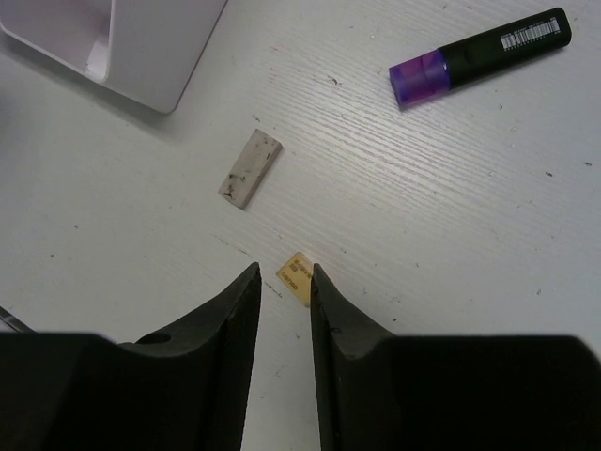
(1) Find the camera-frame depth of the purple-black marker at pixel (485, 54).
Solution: 22.3 cm
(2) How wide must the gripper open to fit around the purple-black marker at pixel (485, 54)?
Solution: 2.4 cm
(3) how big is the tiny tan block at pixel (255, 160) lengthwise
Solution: 5.4 cm
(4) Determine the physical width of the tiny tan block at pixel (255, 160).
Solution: 2.2 cm
